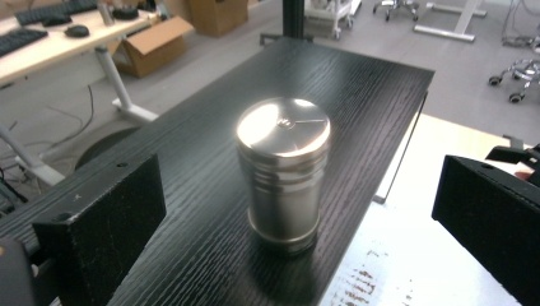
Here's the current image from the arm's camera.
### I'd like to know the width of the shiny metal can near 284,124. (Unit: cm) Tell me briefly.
The estimated width of the shiny metal can near 284,124 is 3.4cm.

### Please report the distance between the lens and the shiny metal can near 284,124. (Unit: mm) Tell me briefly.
The depth of the shiny metal can near 284,124 is 118mm.

